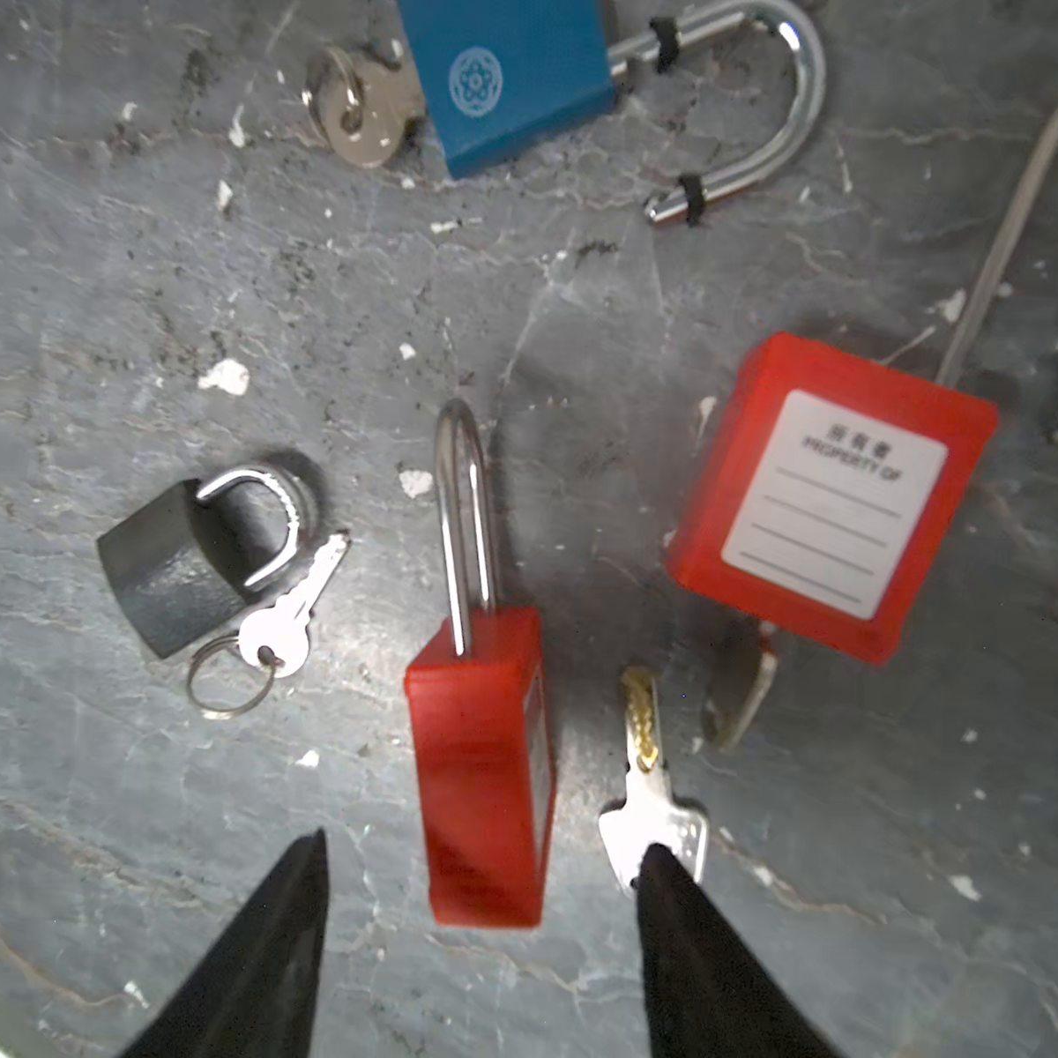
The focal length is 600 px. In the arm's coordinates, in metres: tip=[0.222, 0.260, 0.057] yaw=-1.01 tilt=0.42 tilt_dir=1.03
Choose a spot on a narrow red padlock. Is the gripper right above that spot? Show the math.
Narrow red padlock: pixel (482, 760)
Going straight down, the gripper lands at: (485, 829)
Gap right in the image ~ -0.001 m
Gap up in the image ~ 0.012 m
Image right, in the arm's axes = (cos(yaw), sin(yaw)) = (cos(-1.01), sin(-1.01)) = (0.532, -0.847)
Image up, in the arm's axes = (-sin(yaw), cos(yaw)) = (0.847, 0.532)
Move = gap right * image right + gap up * image up = -0.001 * (0.532, -0.847) + 0.012 * (0.847, 0.532) = (0.010, 0.007) m
Target = tip + move = (0.222, 0.260) + (0.010, 0.007) = (0.232, 0.267) m
Distance to move = sqrt(0.010**2 + 0.007**2) = 0.012 m
Lined up (within 0.02 m)? 0.012 < 0.02, so yes
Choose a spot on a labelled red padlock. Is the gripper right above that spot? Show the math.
Labelled red padlock: pixel (830, 499)
Going straight down, the gripper lands at: (485, 829)
Gap right in the image ~ 0.059 m
Gap up in the image ~ 0.054 m
Image right, in the arm's axes = (cos(yaw), sin(yaw)) = (cos(-1.01), sin(-1.01)) = (0.532, -0.847)
Image up, in the arm's axes = (-sin(yaw), cos(yaw)) = (0.847, 0.532)
Move = gap right * image right + gap up * image up = 0.059 * (0.532, -0.847) + 0.054 * (0.847, 0.532) = (0.077, -0.021) m
Target = tip + move = (0.222, 0.260) + (0.077, -0.021) = (0.299, 0.239) m
Distance to move = sqrt(0.077**2 + (-0.021)**2) = 0.080 m
Lined up (within 0.02 m)? 0.080 >= 0.02, so no
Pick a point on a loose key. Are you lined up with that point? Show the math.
Loose key: pixel (646, 798)
Going straight down, the gripper lands at: (485, 829)
Gap right in the image ~ 0.031 m
Gap up in the image ~ -0.011 m, ignoring height (the point only appears above the landing spot because of the viewpoint)
Image right, in the arm's axes = (cos(yaw), sin(yaw)) = (cos(-1.01), sin(-1.01)) = (0.532, -0.847)
Image up, in the arm's axes = (-sin(yaw), cos(yaw)) = (0.847, 0.532)
Move = gap right * image right + gap up * image up = 0.031 * (0.532, -0.847) + (-0.011) * (0.847, 0.532) = (0.007, -0.032) m
Target = tip + move = (0.222, 0.260) + (0.007, -0.032) = (0.229, 0.228) m
Distance to move = sqrt(0.007**2 + (-0.032)**2) = 0.033 m
Lined up (within 0.02 m)? 0.033 >= 0.02, so no
